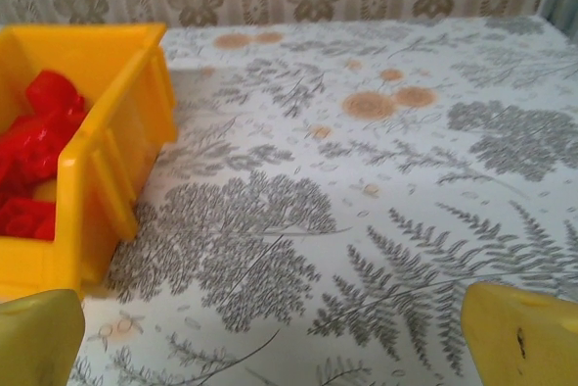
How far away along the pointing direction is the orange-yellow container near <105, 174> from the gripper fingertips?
The orange-yellow container near <105, 174>: 9.0 cm.
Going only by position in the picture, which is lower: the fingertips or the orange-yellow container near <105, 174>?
In the picture, the fingertips appear lower than the orange-yellow container near <105, 174>.
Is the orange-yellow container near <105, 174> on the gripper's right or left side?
Should be left.
